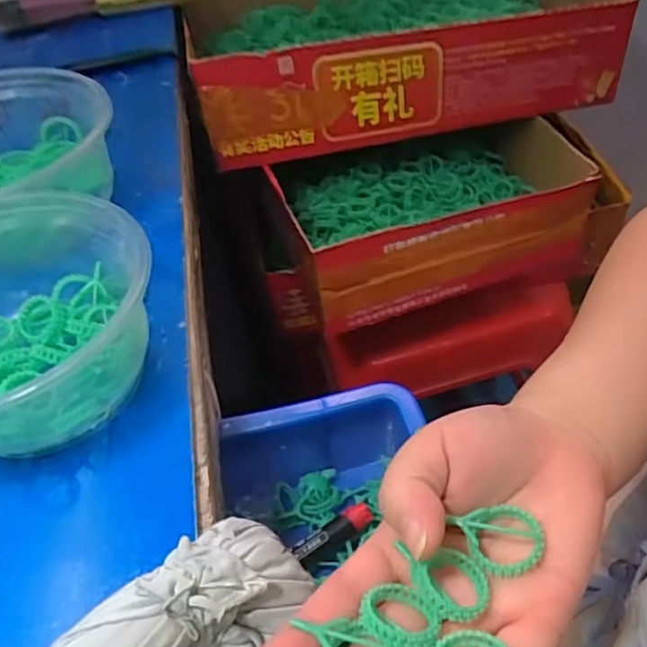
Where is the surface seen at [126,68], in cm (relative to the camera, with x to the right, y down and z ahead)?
(-15.0, -19.5, 55.0)

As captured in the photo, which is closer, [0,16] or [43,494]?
[43,494]

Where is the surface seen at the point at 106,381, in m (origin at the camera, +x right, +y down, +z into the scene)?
(-0.094, 0.027, 0.287)

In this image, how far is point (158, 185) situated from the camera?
43.3 cm

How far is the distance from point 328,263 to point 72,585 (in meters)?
0.329

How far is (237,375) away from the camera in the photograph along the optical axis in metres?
1.160

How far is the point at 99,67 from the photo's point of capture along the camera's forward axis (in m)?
0.554

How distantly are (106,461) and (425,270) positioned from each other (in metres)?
0.347

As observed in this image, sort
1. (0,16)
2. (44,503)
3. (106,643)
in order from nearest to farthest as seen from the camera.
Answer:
(106,643) < (44,503) < (0,16)

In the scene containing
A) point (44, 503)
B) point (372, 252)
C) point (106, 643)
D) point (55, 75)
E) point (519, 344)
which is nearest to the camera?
point (106, 643)

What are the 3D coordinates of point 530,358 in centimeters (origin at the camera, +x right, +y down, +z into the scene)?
(25.0, 4.2, 72.8)

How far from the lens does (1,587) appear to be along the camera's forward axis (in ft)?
0.821

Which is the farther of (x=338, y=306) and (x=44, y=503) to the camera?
(x=338, y=306)

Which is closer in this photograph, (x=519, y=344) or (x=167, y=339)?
(x=167, y=339)

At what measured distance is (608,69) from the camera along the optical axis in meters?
0.613

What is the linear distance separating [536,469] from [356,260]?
0.331 metres

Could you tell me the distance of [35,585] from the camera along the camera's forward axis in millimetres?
249

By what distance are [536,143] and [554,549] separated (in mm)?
564

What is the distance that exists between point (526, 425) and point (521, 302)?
49.9 centimetres

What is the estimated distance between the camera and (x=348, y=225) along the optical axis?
62.5 centimetres

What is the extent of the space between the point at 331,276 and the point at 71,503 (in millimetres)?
305

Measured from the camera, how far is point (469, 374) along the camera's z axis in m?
0.717

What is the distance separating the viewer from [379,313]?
57.5 centimetres
